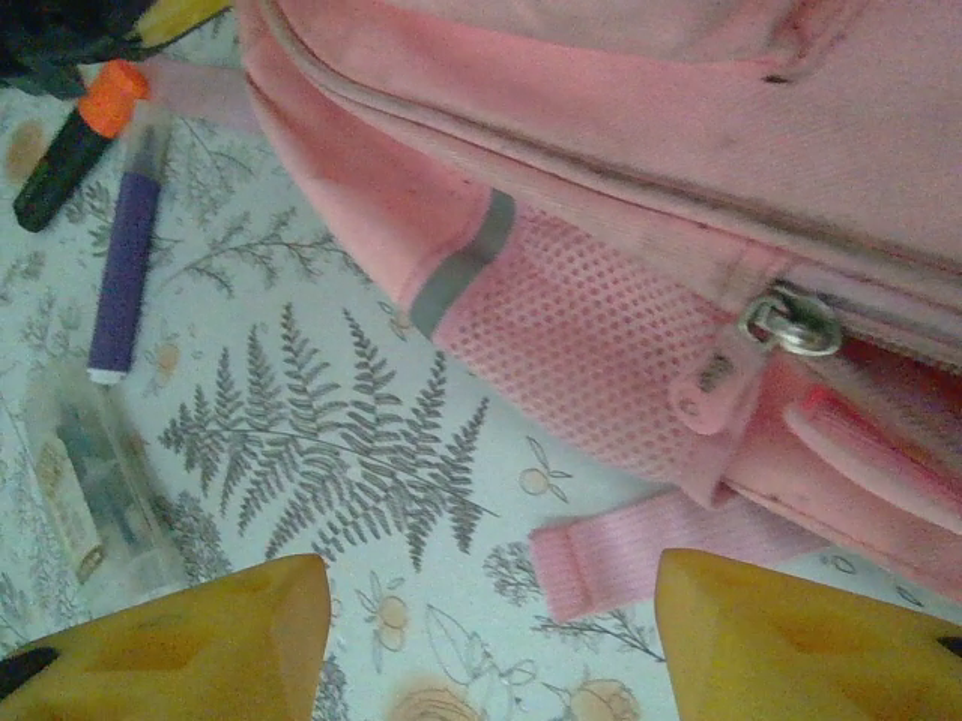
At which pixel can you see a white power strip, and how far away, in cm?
This photo doesn't show any white power strip.
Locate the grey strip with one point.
column 463, row 269
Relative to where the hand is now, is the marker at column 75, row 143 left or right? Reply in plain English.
Looks like left.
